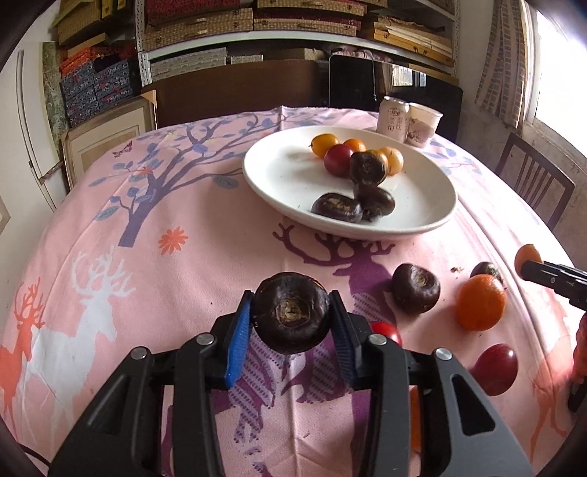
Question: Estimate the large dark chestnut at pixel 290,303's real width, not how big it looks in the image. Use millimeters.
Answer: The estimated width of the large dark chestnut at pixel 290,303 is 37 mm.

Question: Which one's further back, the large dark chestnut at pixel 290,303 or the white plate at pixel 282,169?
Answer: When the large dark chestnut at pixel 290,303 and the white plate at pixel 282,169 are compared by camera distance, the farther is the white plate.

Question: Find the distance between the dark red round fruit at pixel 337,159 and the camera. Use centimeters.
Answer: Seen from the camera, the dark red round fruit at pixel 337,159 lies at a depth of 24.8 cm.

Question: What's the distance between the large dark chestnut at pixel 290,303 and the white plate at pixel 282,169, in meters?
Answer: The segment joining the large dark chestnut at pixel 290,303 and the white plate at pixel 282,169 has a length of 0.208 m.

